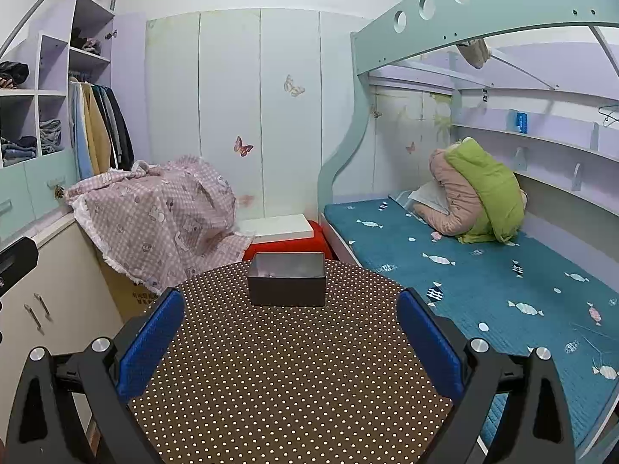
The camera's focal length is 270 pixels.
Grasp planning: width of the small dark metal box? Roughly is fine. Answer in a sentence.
The real-world width of the small dark metal box is close to 14 cm.
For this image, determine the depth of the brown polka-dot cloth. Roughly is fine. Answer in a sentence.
In camera coordinates, the brown polka-dot cloth has a depth of 29 cm.
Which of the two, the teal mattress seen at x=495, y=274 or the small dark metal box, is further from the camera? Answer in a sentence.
Between the teal mattress and the small dark metal box, the object deeper in the scene is the teal mattress.
